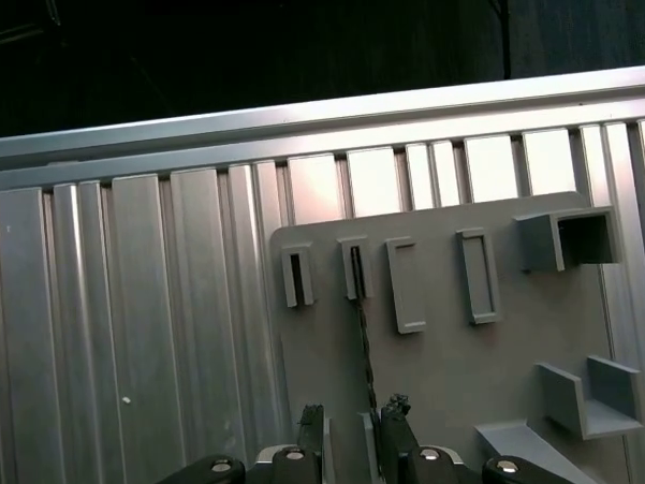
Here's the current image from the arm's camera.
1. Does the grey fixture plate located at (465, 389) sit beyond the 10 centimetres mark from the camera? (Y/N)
Y
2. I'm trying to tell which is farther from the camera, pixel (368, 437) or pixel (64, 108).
Pixel (64, 108)
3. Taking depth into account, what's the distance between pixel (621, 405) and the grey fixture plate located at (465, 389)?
About 9 centimetres
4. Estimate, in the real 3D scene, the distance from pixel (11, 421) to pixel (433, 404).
About 28 centimetres
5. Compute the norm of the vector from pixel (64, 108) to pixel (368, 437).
About 121 centimetres
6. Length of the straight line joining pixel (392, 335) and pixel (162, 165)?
About 19 centimetres
